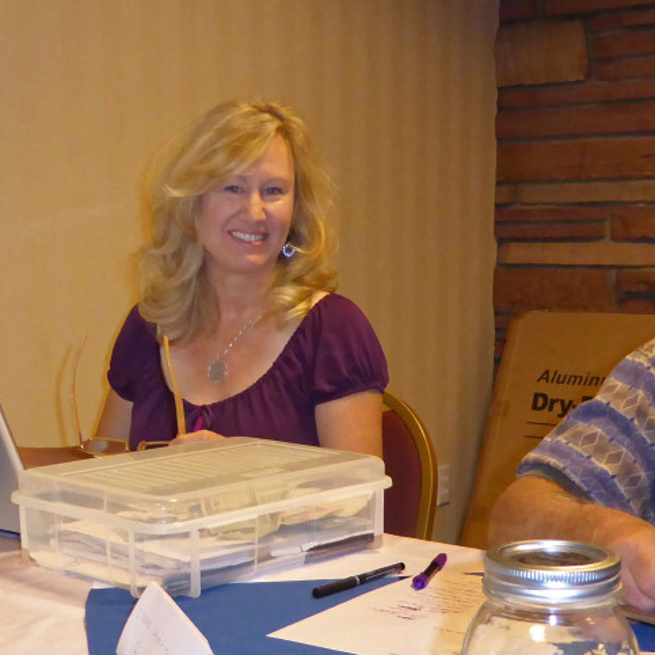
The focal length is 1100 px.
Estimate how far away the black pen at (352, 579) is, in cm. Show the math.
Edge pixels: (311, 594), (405, 565)
Physical span across the view: about 10.5 cm
Span in the image = sqrt((405 - 311)^2 + (594 - 565)^2) = 98 px
Distance from the camera = focal length * physical span / span in the image = 1100 * 10.5 / 98 = 117.9 cm
